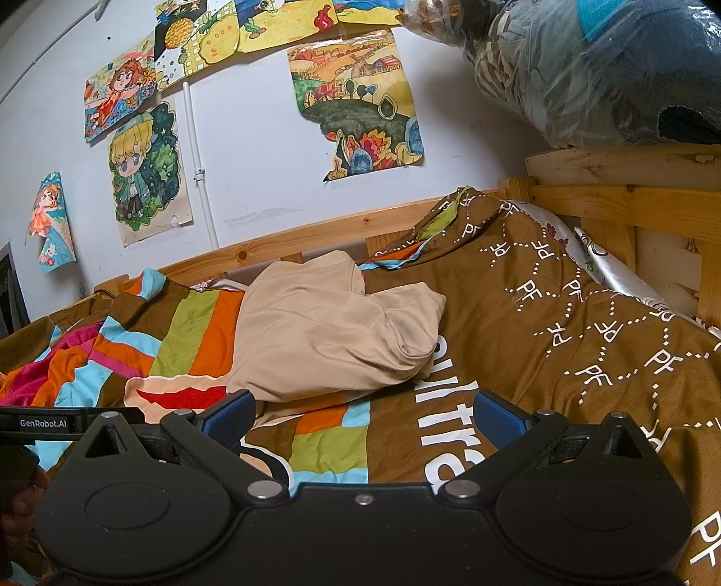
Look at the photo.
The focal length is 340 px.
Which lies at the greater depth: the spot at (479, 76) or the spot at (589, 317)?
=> the spot at (479, 76)
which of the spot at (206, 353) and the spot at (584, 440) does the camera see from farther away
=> the spot at (206, 353)
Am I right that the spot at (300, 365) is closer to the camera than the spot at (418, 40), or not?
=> yes
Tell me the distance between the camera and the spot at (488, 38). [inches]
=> about 16 inches
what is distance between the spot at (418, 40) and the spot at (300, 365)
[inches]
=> about 30 inches
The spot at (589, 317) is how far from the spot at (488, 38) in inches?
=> about 19 inches
